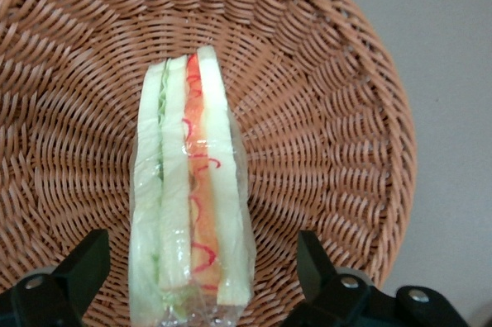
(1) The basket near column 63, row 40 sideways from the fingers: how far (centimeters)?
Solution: Left: 9.8 centimeters.
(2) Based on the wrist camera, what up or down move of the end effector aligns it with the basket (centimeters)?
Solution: Up: 10.5 centimeters.
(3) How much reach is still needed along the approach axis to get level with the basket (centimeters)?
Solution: 6.7 centimeters.
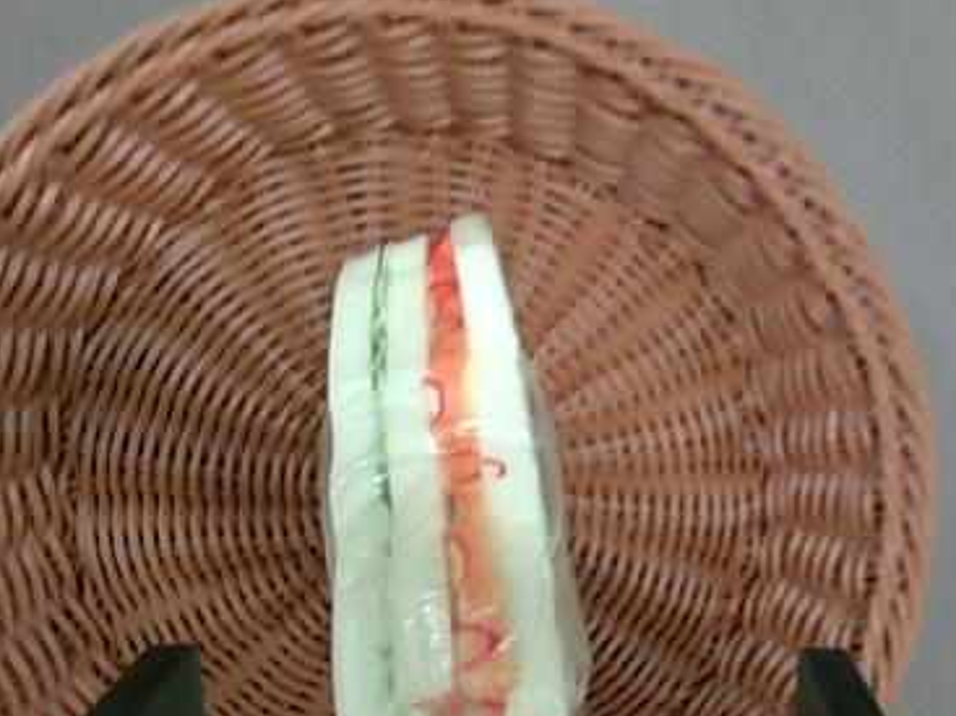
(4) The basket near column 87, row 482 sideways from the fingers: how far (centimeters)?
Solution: Left: 13.9 centimeters.
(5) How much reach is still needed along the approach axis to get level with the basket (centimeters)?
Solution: 14.6 centimeters.
